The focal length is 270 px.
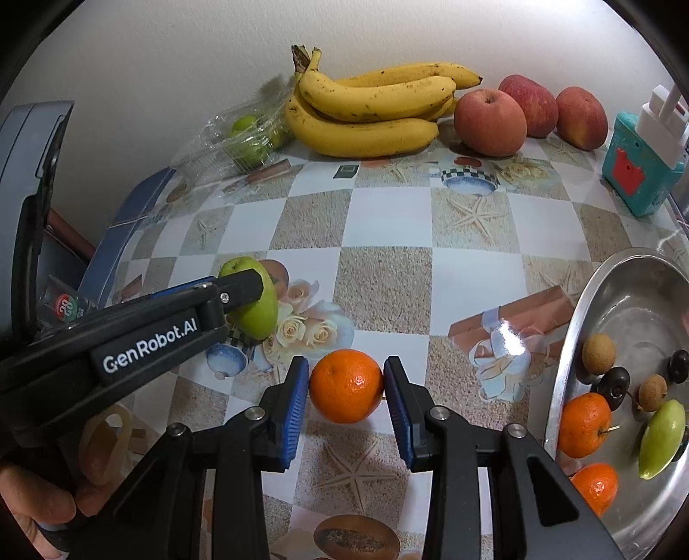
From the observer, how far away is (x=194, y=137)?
327mm

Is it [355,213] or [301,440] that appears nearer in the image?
[301,440]

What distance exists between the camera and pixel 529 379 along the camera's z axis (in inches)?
4.82

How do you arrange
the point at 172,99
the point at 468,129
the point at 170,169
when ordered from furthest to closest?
the point at 170,169 → the point at 172,99 → the point at 468,129

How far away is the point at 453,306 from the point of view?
0.155 m

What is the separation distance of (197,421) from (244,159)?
0.285 meters

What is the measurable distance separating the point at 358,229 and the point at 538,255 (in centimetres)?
13.8

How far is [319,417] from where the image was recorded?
151mm

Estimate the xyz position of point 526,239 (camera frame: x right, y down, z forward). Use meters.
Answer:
(0.134, -0.041, 0.157)

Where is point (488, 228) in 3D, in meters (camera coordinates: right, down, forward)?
(0.107, -0.050, 0.169)

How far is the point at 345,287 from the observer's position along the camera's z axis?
0.183m

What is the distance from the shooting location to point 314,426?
149 mm

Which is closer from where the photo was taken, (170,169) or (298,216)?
(298,216)

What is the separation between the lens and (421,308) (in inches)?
6.35

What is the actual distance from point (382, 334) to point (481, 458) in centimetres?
10.5

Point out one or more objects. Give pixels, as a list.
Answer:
- steel bowl (573, 328)
- teal box (637, 172)

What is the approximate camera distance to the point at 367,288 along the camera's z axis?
17.7cm

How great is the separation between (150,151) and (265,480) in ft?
2.132
